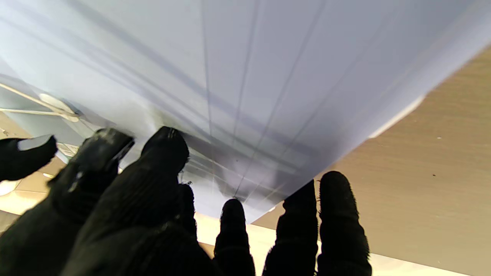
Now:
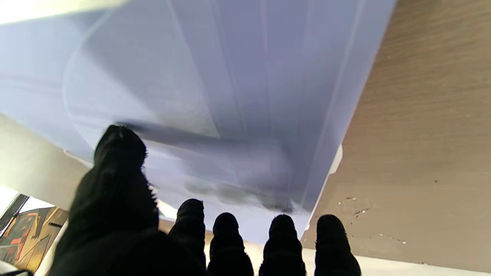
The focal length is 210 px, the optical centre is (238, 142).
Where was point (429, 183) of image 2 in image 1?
[425, 176]
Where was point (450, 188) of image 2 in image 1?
[443, 185]
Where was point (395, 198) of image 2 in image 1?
[373, 188]
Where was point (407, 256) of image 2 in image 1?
hidden
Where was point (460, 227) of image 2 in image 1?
[414, 224]
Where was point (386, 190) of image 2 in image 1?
[370, 178]
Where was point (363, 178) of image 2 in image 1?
[354, 158]
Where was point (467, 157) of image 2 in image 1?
out of view
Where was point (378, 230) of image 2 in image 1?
hidden
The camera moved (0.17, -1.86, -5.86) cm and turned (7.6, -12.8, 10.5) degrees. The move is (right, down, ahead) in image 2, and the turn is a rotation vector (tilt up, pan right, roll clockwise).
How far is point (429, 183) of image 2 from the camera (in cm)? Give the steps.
Match in image 1: (425, 176)
Lens distortion: small
With the camera's turn undone = (425, 176) rotated by (-7.6, 12.8, -10.5) degrees = (546, 168)
Shift in x = 546 - 429 = 117 px
Pixels from centre = 546 - 238 = 308 px
Depth = (focal length × move right - pixels from centre × move ahead) / shift = (210 × 0.17 - 308 × (-5.86)) / 117 = (35.7 - (-1804.88)) / 117 = 1840.58 / 117 = 15.7 cm
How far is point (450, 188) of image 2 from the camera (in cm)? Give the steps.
Match in image 1: (443, 185)
Lens distortion: too large to triangulate
Estimated depth ≈ 15.6 cm
